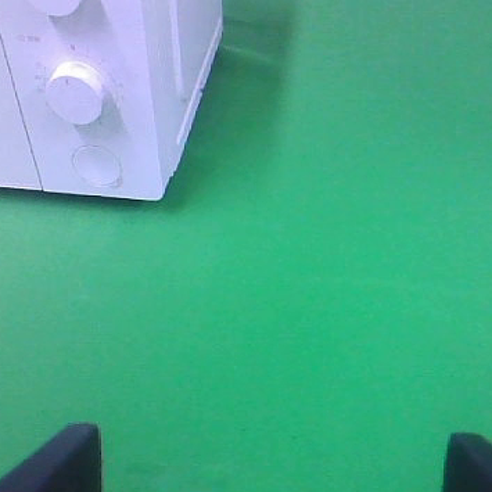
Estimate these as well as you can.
Suppose the smooth round white knob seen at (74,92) gets bumped leftward in the photo. Does that move it toward the centre?
Answer: no
From the camera's view, which way, right or left, would the gripper need to slide to meet the smooth round white knob?
Answer: left
